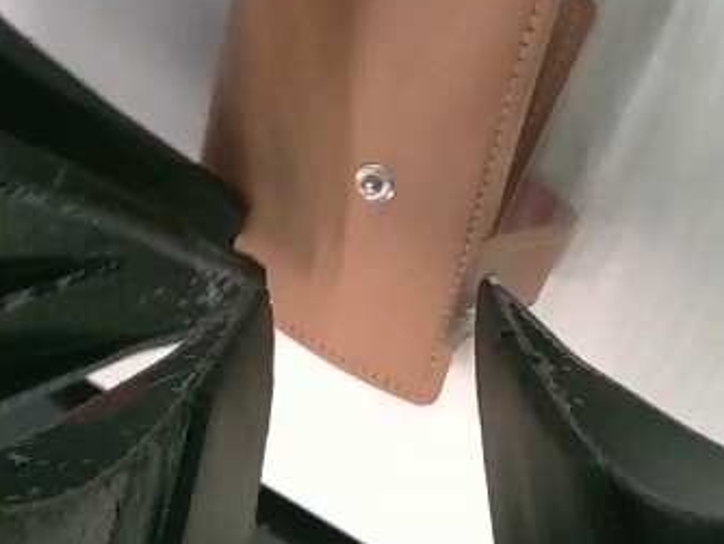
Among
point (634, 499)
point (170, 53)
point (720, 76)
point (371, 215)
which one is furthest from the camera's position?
point (170, 53)

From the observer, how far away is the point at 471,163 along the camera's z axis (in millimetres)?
164

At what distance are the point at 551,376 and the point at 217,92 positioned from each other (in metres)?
0.121

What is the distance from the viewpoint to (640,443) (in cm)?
8.4

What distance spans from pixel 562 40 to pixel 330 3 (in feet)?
0.155

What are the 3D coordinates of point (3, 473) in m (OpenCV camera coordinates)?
(-0.030, 0.017, 0.075)

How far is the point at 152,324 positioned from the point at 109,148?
39 millimetres

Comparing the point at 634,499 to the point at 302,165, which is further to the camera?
the point at 302,165

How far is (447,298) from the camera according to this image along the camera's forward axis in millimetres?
180

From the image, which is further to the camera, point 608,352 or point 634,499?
point 608,352

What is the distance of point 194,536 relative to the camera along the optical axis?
85mm

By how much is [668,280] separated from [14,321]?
0.132 meters

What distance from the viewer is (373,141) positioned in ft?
0.569

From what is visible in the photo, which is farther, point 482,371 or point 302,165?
point 302,165

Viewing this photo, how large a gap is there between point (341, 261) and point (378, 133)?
0.033 meters

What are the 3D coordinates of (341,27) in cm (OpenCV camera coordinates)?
(-0.4, -4.9, 16.8)

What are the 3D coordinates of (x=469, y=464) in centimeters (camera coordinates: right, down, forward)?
(2.8, 4.9, 22.3)

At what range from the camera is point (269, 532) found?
267mm

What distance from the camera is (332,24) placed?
0.169 m

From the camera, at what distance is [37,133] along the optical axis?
6.86 inches

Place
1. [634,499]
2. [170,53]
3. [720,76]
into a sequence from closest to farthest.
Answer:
[634,499]
[720,76]
[170,53]

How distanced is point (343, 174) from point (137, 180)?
46 mm

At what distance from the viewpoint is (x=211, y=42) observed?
0.689ft
